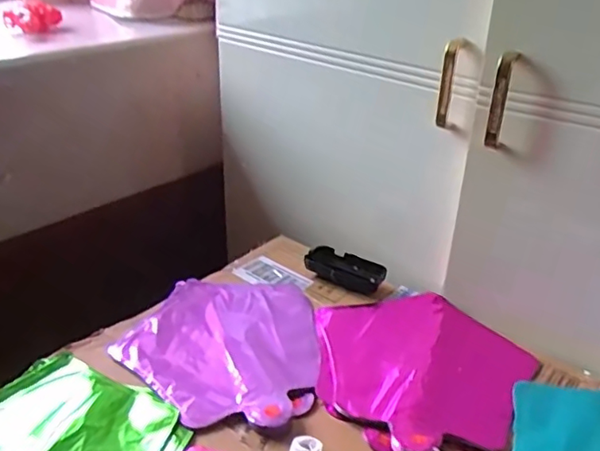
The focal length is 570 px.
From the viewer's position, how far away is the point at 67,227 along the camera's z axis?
3.491ft

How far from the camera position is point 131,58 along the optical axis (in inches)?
41.82

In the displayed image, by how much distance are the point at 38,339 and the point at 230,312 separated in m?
0.62

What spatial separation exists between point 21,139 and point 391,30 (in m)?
0.69

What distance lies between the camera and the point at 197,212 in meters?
1.35

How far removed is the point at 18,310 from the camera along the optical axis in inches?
41.91

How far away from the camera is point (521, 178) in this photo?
645mm

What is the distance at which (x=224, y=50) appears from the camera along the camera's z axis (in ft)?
3.20

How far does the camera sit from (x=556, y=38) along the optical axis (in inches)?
26.11

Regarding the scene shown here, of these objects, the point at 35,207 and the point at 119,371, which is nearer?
the point at 119,371

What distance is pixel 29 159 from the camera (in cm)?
97.5

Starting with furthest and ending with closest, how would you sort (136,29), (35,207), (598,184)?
(136,29) > (35,207) > (598,184)

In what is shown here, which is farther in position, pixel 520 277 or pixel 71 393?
pixel 520 277

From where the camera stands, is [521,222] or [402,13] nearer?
[521,222]

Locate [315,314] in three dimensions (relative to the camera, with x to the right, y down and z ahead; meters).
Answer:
(0.020, 0.113, 0.727)

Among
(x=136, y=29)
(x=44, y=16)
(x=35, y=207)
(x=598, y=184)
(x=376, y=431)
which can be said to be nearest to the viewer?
(x=376, y=431)

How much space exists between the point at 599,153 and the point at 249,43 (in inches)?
22.77

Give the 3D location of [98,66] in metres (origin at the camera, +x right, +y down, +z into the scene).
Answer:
(-0.364, -0.286, 1.017)

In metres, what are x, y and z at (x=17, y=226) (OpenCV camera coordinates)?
(-0.511, 0.002, 1.019)

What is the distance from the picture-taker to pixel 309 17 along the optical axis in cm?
101.3

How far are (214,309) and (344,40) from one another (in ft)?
1.94

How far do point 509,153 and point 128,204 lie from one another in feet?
2.63

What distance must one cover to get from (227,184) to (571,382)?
0.69 meters
